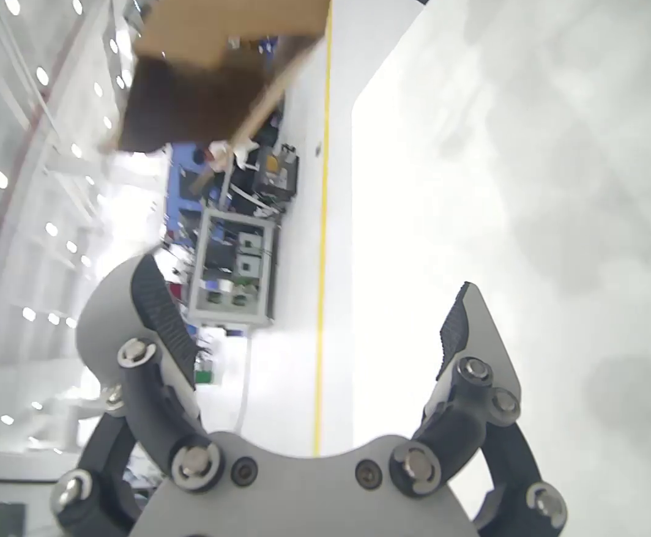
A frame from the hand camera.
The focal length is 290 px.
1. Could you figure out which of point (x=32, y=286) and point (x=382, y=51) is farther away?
point (x=32, y=286)
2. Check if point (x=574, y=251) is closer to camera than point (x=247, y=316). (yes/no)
yes
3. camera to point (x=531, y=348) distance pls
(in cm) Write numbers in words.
twenty-nine centimetres
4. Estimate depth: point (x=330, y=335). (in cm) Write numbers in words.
two hundred two centimetres
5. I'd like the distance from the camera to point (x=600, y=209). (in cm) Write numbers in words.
twenty-five centimetres
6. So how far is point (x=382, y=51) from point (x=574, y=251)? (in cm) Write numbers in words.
two hundred twenty-three centimetres
